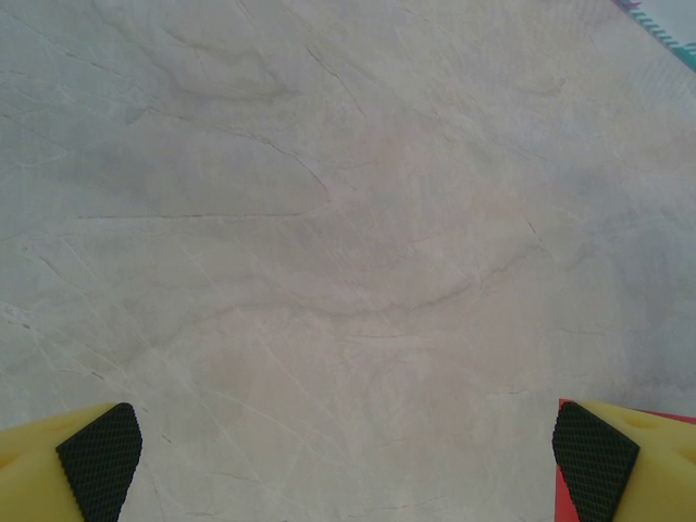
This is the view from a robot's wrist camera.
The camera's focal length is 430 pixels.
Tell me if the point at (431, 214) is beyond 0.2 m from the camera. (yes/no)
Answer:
Yes
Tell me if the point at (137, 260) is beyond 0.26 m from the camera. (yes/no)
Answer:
No
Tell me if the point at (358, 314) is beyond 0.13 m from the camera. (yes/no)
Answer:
Yes
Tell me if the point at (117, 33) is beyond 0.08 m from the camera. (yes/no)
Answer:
Yes
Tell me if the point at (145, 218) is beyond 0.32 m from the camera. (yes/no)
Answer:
No
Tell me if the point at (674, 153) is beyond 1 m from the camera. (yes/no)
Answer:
No
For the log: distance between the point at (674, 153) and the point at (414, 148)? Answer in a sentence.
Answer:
I'd say 0.321 m.
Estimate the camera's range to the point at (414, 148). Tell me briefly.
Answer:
About 0.265 m.
